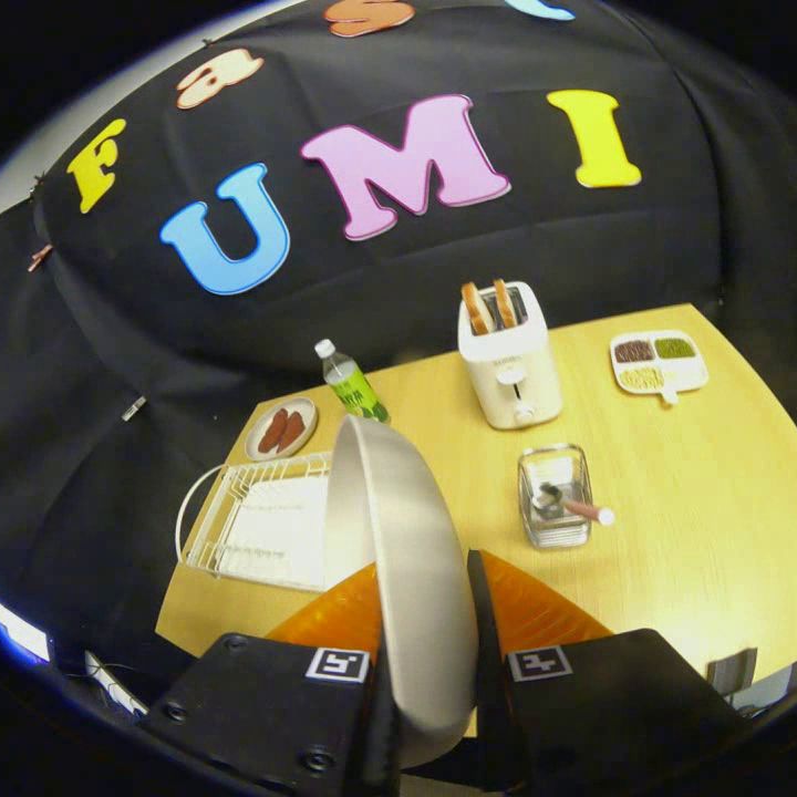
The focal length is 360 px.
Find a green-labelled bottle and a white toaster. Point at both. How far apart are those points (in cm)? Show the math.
Green-labelled bottle: pixel (342, 374), depth ≈ 57.0 cm
White toaster: pixel (509, 363), depth ≈ 45.1 cm
Gap across the image ≈ 24.7 cm
Depth gap = 57.0 − 45.1 = 11.9 cm
Straight-line distance = √(gap across the image² + depth gap²) = √(24.7² + 11.9²) = 27.4 cm
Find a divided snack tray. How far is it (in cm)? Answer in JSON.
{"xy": [658, 363], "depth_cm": 49.7}
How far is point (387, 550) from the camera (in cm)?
9.8
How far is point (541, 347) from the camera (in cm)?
44.1
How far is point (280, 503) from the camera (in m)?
0.561
